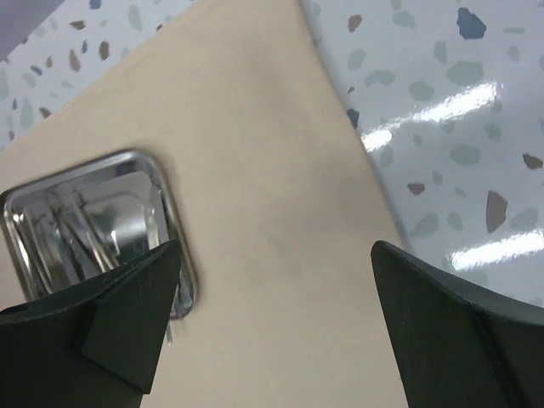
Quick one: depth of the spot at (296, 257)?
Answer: The camera sees the spot at (296, 257) at a depth of 0.270 meters.
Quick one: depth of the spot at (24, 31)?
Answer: The camera sees the spot at (24, 31) at a depth of 0.328 meters.
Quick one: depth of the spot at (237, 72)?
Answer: The camera sees the spot at (237, 72) at a depth of 0.258 meters.
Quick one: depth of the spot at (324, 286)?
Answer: The camera sees the spot at (324, 286) at a depth of 0.266 meters.
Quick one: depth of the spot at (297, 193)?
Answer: The camera sees the spot at (297, 193) at a depth of 0.259 meters.
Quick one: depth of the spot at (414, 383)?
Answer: The camera sees the spot at (414, 383) at a depth of 0.104 meters.
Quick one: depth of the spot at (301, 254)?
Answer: The spot at (301, 254) has a depth from the camera of 0.268 meters.
